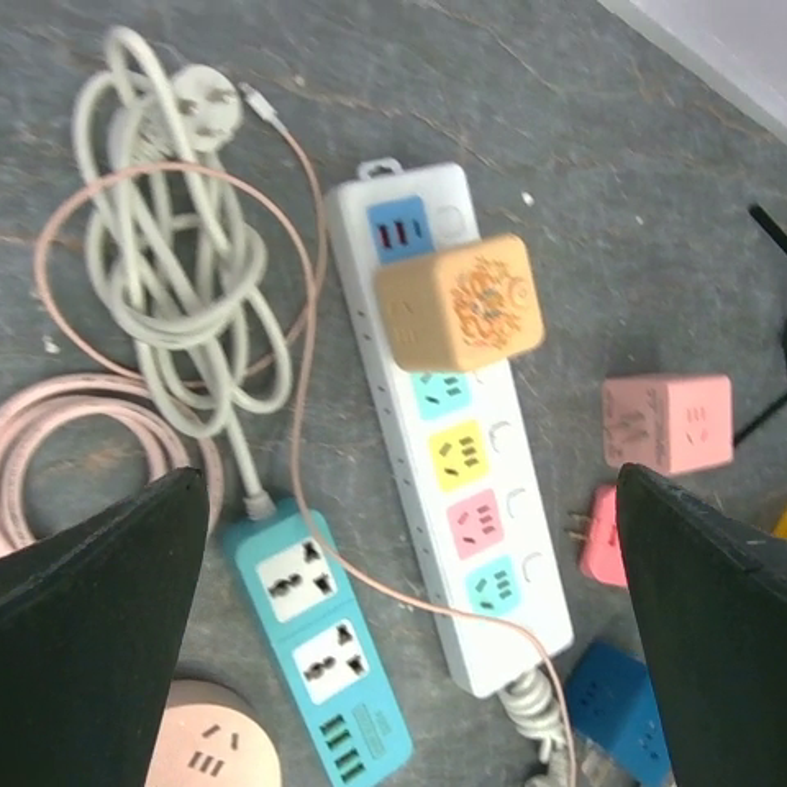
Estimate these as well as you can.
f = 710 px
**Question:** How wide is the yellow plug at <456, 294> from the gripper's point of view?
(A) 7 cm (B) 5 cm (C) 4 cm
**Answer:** A

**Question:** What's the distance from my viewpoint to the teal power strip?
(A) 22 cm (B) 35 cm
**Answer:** B

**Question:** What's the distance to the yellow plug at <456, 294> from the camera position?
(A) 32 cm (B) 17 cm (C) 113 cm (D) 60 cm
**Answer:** A

